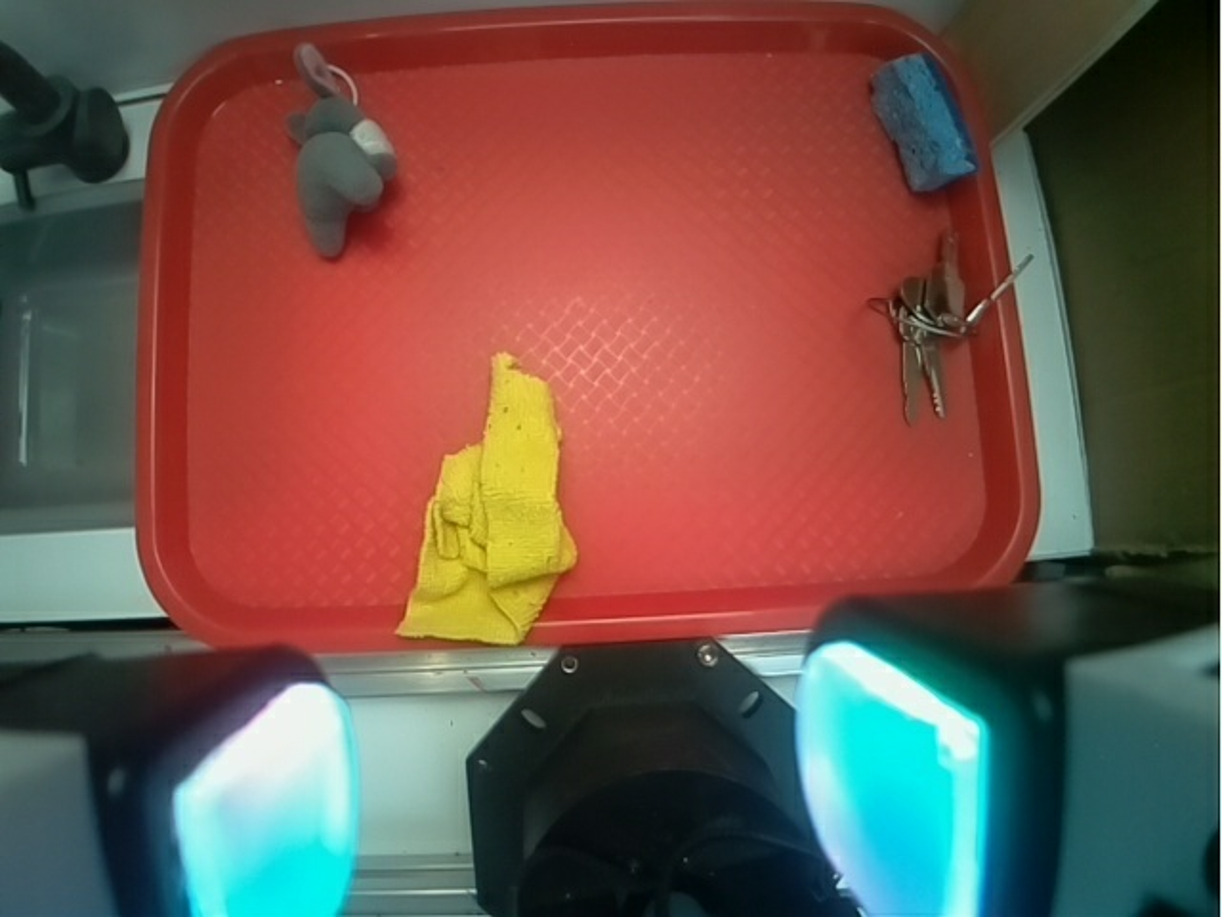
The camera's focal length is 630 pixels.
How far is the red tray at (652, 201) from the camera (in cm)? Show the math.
Actual size ≈ 41.8 cm
Opposite edges: (139, 345), (1013, 305)
Size in the image = √((1013 − 139)² + (345 − 305)²) = 875 px
Depth = focal length × actual size ÷ size in the image = 630 × 41.8 ÷ 875 = 30.1 cm
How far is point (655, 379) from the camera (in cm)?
29.9
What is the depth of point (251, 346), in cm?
29.6
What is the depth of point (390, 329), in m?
0.298
